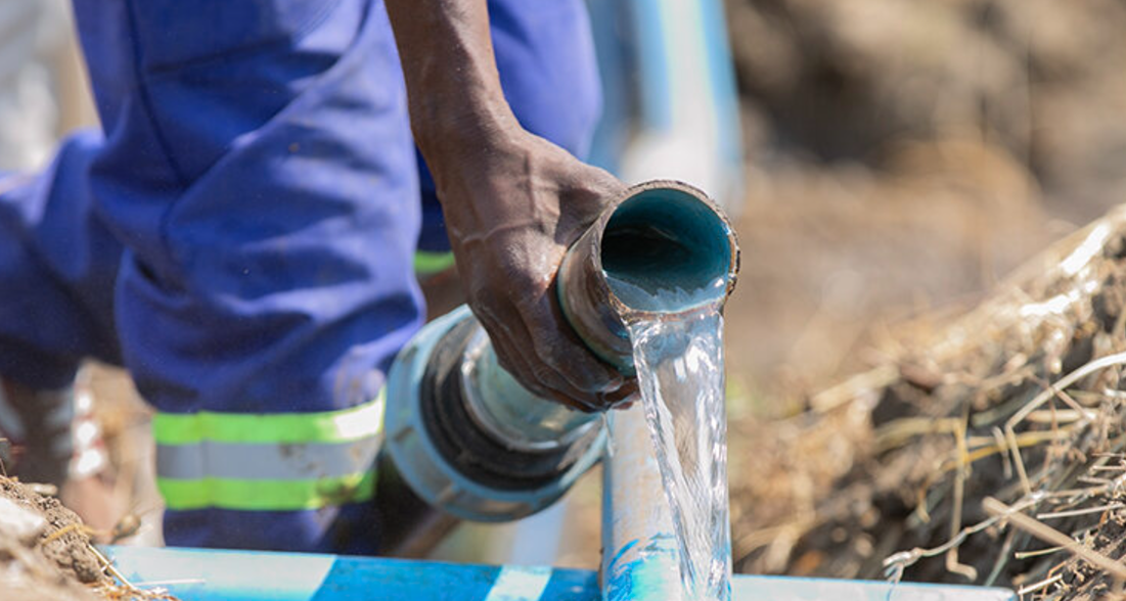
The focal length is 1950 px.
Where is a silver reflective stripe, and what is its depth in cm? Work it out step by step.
Location: (265, 459)
Edges: (156, 462), (372, 457)
Size in pixels = √((372 − 156)² + (462 − 457)²) = 216 px
Physical size ≈ 15.1 cm
Distance from the camera = focal length × physical size ÷ size in pixels = 1950 × 15.1 ÷ 216 = 136.3 cm
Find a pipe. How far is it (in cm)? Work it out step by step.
Location: (528, 431)
Edges: (413, 492), (711, 201)
Size in pixels = √((711 − 413)² + (492 − 201)²) = 417 px
Physical size ≈ 27.8 cm
Distance from the camera = focal length × physical size ÷ size in pixels = 1950 × 27.8 ÷ 417 = 130.0 cm
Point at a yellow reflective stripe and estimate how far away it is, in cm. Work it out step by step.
Location: (269, 424)
Edges: (152, 429), (381, 422)
Size in pixels = √((381 − 152)² + (429 − 422)²) = 229 px
Physical size ≈ 16.0 cm
Distance from the camera = focal length × physical size ÷ size in pixels = 1950 × 16.0 ÷ 229 = 136.2 cm
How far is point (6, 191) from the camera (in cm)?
154.4
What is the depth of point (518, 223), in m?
1.12
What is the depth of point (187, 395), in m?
1.37
